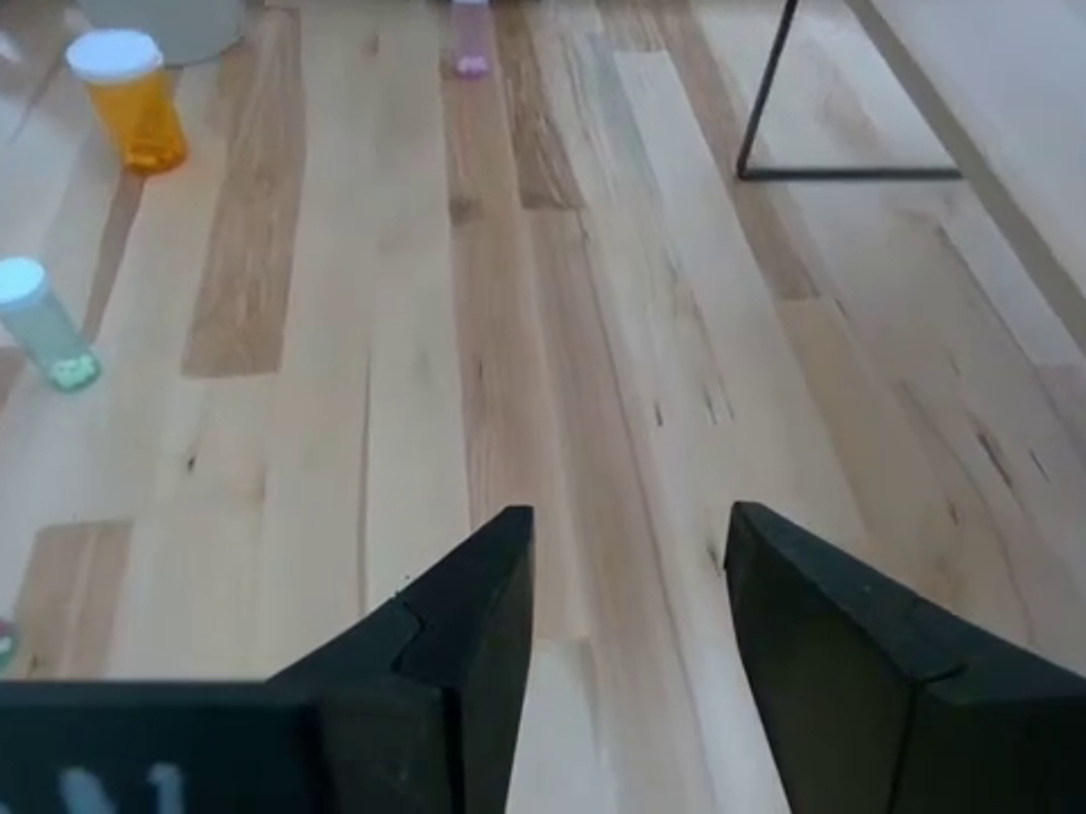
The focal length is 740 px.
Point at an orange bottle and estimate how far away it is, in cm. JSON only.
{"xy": [125, 102], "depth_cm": 40.0}
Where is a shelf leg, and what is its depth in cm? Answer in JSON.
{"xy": [826, 172], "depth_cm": 48.5}
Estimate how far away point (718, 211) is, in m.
0.453
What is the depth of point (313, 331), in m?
0.373
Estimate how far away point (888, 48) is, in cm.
30.4
